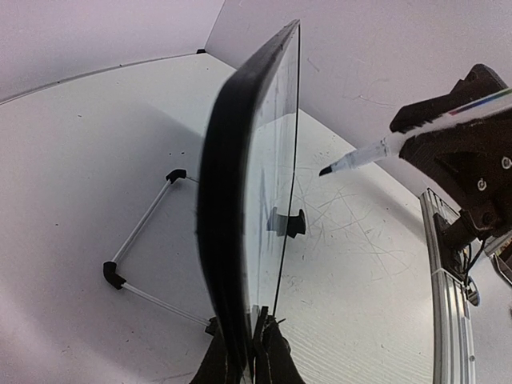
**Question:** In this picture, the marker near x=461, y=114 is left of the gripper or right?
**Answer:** right

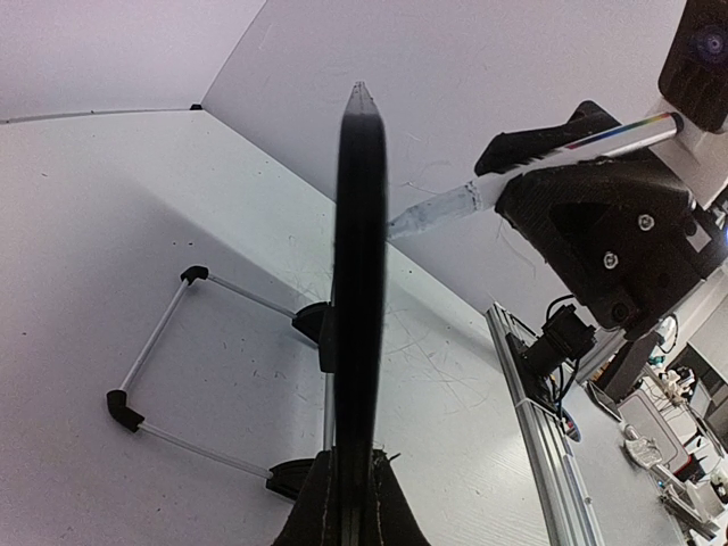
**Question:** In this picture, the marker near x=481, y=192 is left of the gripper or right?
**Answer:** right

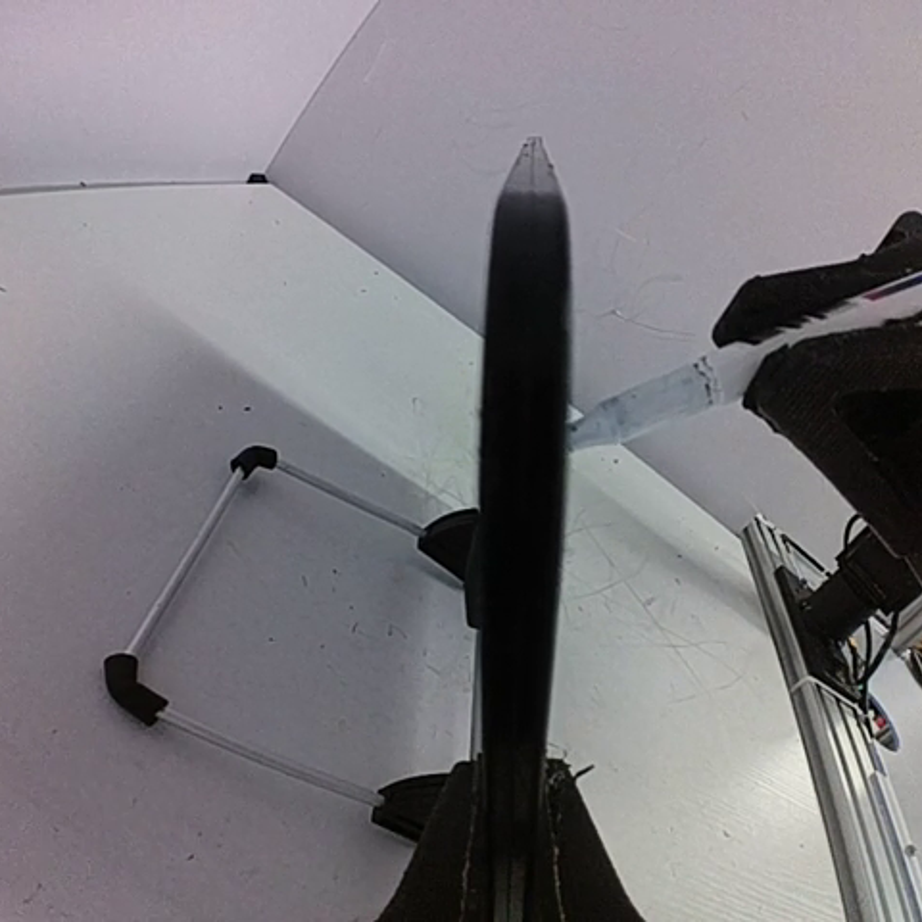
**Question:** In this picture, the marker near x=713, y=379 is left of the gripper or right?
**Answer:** right

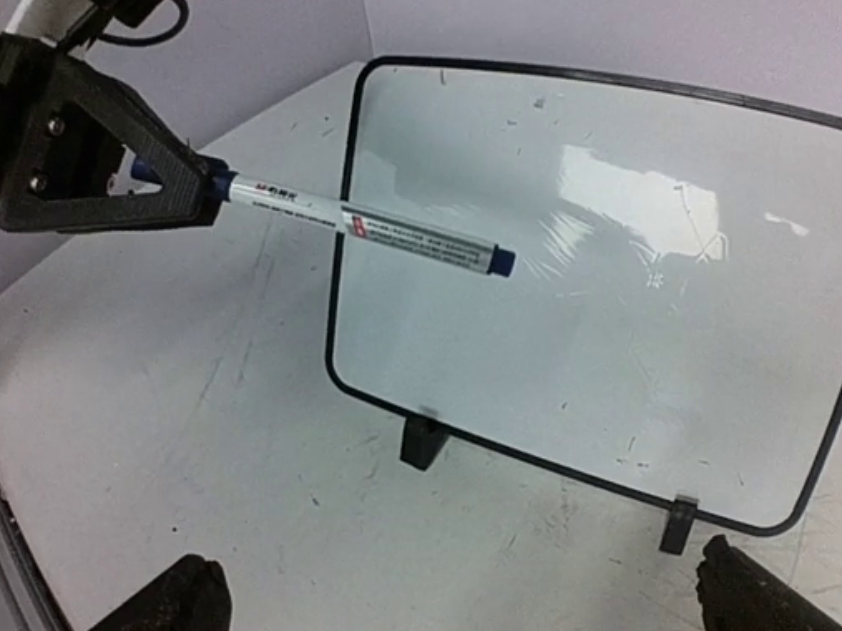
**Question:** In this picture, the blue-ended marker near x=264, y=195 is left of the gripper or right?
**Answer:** left

